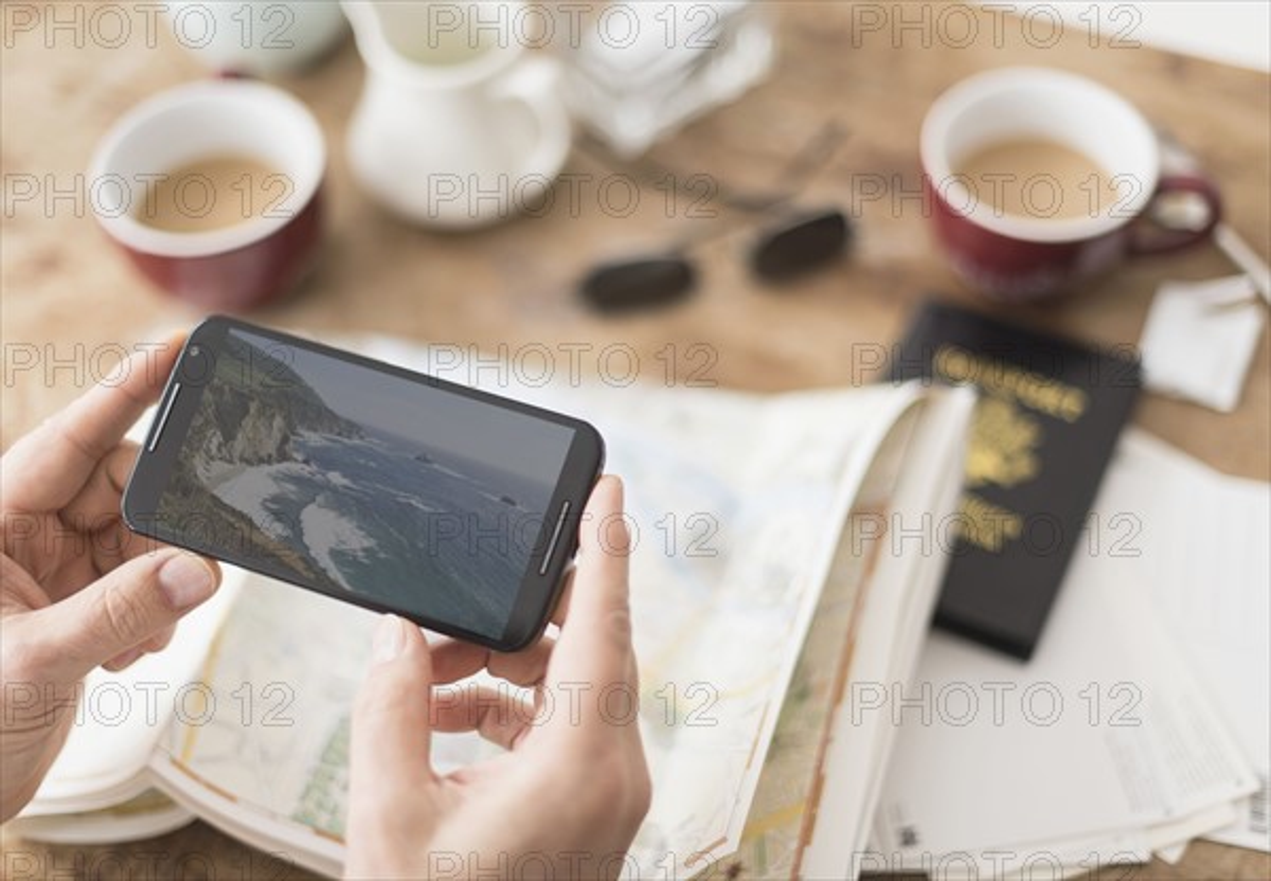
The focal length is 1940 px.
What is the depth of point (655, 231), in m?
0.807
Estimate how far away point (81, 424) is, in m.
0.685
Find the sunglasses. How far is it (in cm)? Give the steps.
Location: (761, 253)
Edge pixels: (583, 299), (835, 208)
Size in the image = √((835 - 583)² + (299 - 208)²) = 268 px
Physical size ≈ 10.8 cm
Distance from the camera = focal length × physical size / size in the image = 1940 × 10.8 / 268 = 78.2 cm
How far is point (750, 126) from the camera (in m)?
0.833
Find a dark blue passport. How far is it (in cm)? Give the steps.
Location: (1017, 460)
Edge pixels: (1013, 651), (1022, 329)
Size in the image = √((1022 - 1013)² + (651 - 329)²) = 322 px
Physical size ≈ 12.3 cm
Distance from the camera = focal length × physical size / size in the image = 1940 × 12.3 / 322 = 74.1 cm
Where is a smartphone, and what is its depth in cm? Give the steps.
Location: (365, 483)
Edge pixels: (153, 424), (573, 538)
Size in the image = √((573 - 153)² + (538 - 424)²) = 435 px
Physical size ≈ 14.1 cm
Distance from the camera = focal length × physical size / size in the image = 1940 × 14.1 / 435 = 62.9 cm
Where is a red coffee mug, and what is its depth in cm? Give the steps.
Location: (1043, 238)
Edge pixels: (922, 151), (1216, 223)
Size in the image = √((1216 - 922)² + (223 - 151)²) = 303 px
Physical size ≈ 11.8 cm
Distance from the camera = focal length × physical size / size in the image = 1940 × 11.8 / 303 = 75.6 cm
